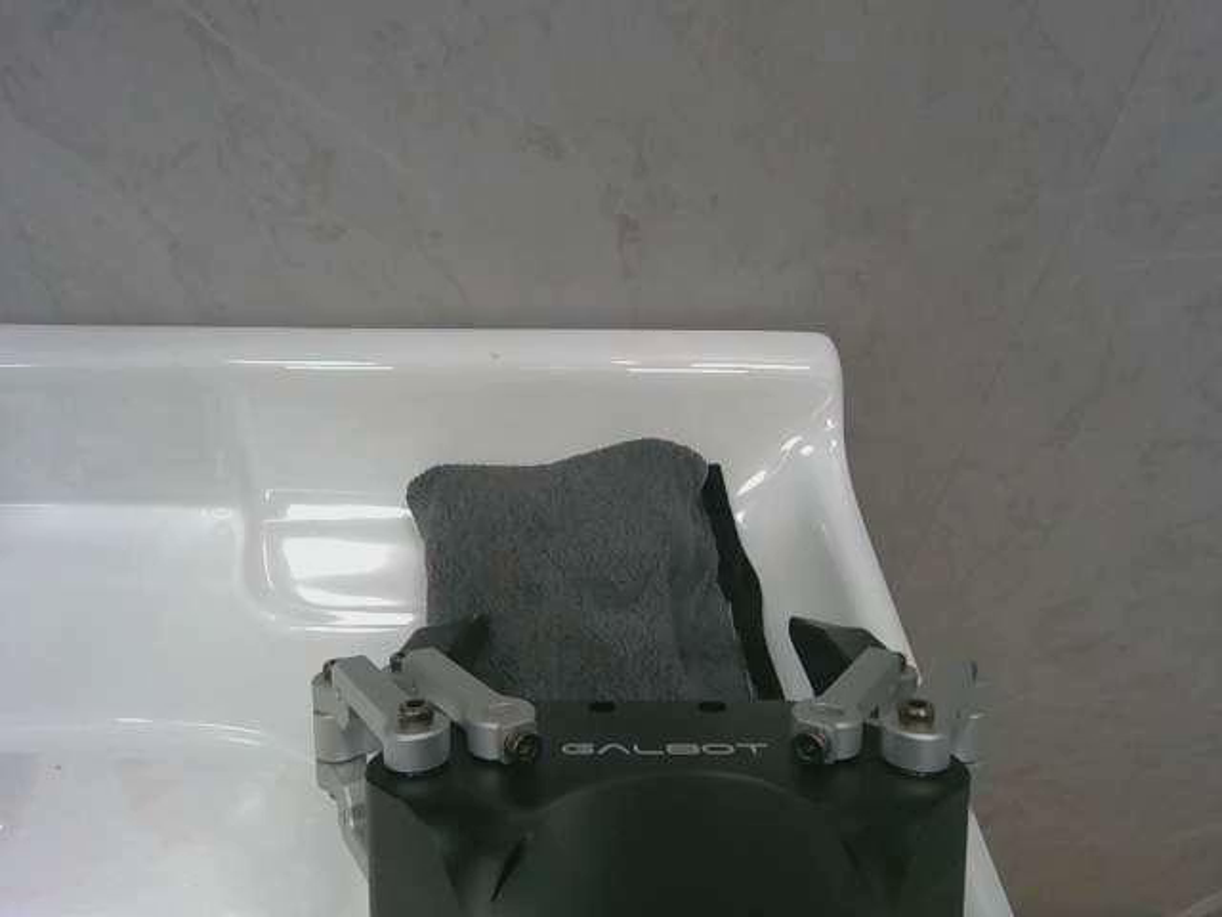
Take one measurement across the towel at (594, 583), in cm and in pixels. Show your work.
Physical span ≈ 10.5 cm
Endpoints: (426, 605), (748, 563)
Span in the image = √((748 - 426)² + (605 - 563)²) = 325 px
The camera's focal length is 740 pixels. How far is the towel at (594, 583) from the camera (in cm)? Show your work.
Distance = focal length · physical span / span in the image = 740 · 10.5 / 325 = 23.9 cm
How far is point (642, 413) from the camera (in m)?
0.267
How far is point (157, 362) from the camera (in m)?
0.258
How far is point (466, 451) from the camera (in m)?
0.268
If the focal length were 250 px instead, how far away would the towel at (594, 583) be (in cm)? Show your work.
Distance = focal length · physical span / span in the image = 250 · 10.5 / 325 = 8.1 cm
